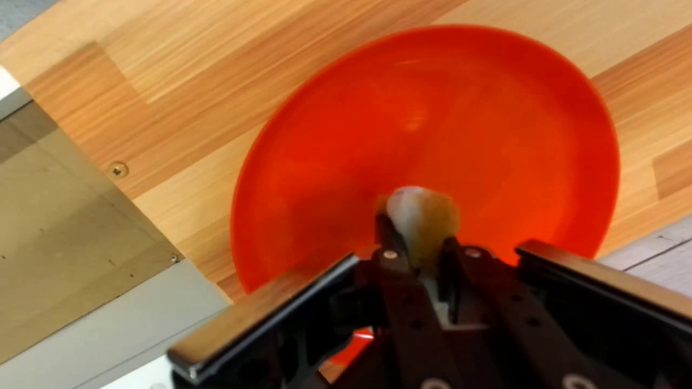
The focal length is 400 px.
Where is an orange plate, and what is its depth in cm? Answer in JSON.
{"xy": [513, 108], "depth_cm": 17.7}
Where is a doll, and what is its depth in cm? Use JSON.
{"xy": [421, 218], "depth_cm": 15.2}
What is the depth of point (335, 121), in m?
0.171
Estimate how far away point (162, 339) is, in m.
0.234
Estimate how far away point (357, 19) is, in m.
0.159
